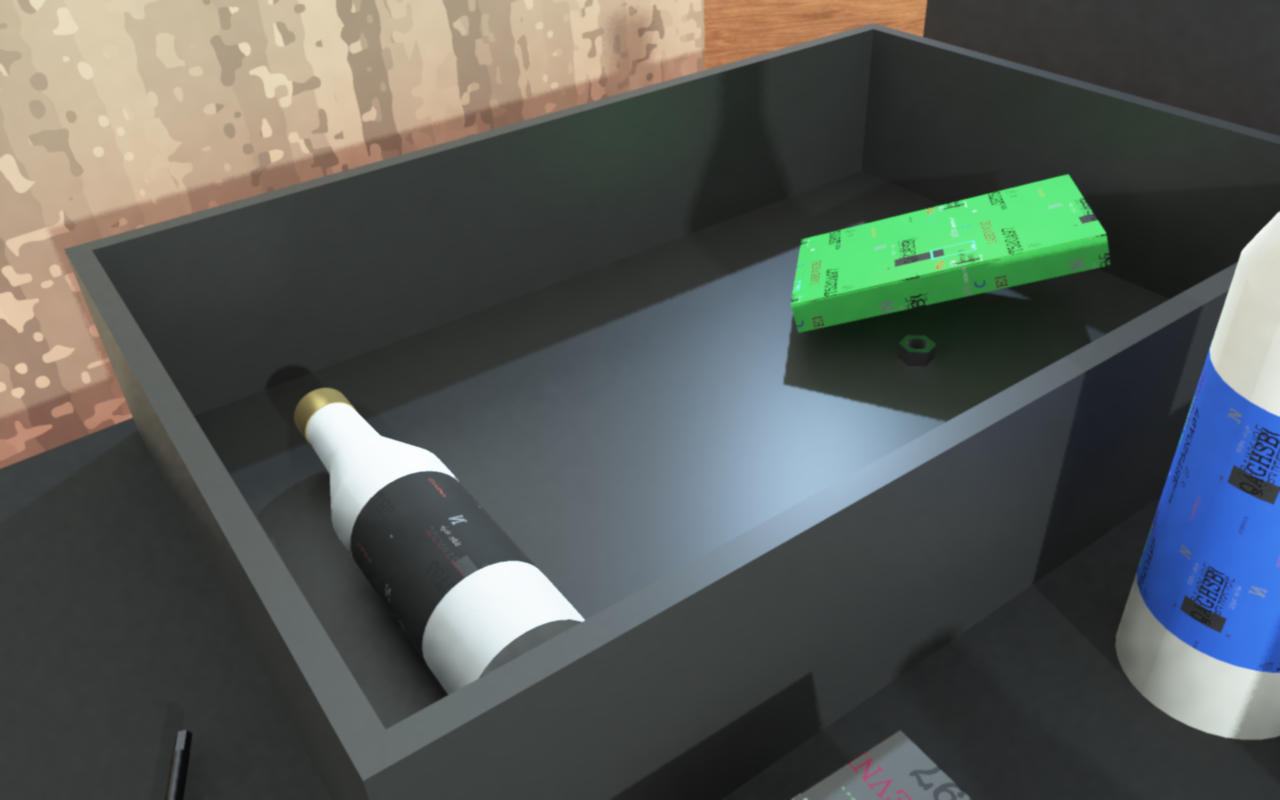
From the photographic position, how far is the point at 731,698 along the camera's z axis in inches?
14.44

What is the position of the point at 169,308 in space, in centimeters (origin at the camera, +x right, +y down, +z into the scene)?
(-26.5, -5.2, 58.0)

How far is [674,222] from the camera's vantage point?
773 mm

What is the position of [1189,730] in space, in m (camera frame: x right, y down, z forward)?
(0.221, 0.133, 0.414)

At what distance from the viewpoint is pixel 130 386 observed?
19.84 inches

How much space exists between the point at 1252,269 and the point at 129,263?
52.5 centimetres

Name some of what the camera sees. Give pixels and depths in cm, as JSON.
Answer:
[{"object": "bottle", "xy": [430, 548], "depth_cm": 43.0}]

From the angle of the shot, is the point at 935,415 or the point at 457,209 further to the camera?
the point at 457,209

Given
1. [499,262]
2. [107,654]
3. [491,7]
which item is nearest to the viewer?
[107,654]

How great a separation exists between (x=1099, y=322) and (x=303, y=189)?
0.498 meters

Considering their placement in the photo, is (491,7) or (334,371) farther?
(491,7)

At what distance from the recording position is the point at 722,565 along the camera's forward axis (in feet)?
1.091

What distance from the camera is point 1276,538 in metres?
0.354

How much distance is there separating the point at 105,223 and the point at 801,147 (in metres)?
0.523

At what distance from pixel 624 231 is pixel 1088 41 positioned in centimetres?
41.7

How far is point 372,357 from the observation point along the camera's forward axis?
0.663m

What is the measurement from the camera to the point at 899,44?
2.582 ft

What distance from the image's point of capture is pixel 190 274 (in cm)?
57.9
